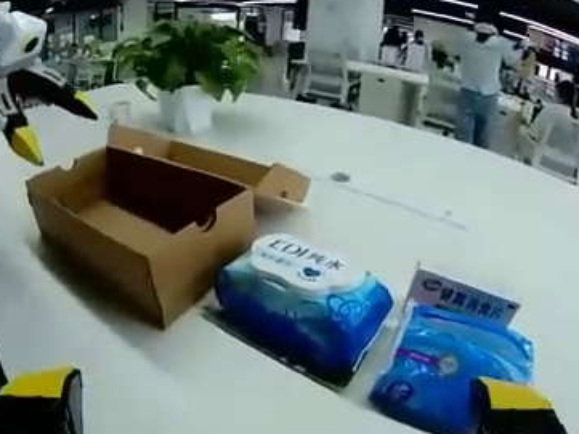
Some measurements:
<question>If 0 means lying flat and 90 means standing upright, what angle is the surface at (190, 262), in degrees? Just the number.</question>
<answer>89</answer>
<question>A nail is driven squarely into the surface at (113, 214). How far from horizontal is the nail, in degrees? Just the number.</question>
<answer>88</answer>
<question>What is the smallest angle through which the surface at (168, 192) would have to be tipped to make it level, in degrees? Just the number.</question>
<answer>84</answer>
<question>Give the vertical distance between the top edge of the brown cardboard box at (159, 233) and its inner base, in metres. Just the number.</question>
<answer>0.085</answer>
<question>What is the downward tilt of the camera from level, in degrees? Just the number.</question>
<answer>30</answer>
